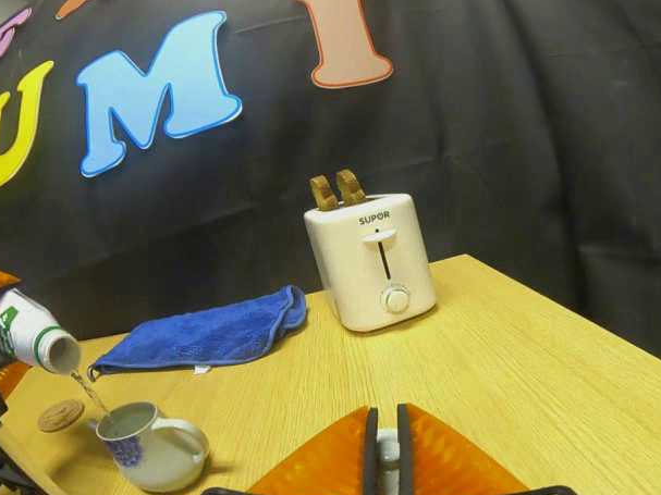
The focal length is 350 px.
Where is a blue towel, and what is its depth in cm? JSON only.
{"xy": [217, 336], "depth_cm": 42.9}
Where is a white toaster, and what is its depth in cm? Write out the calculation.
Location: (367, 236)
Endpoints: (320, 275), (424, 248)
Size in the image = sqrt((424 - 320)^2 + (275 - 248)^2) = 107 px
Real size ≈ 13.0 cm
Depth = focal length * real size / size in the image = 350 * 13.0 / 107 = 42.5 cm
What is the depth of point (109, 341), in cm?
58.3
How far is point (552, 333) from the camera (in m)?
0.29
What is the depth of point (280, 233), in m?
0.63
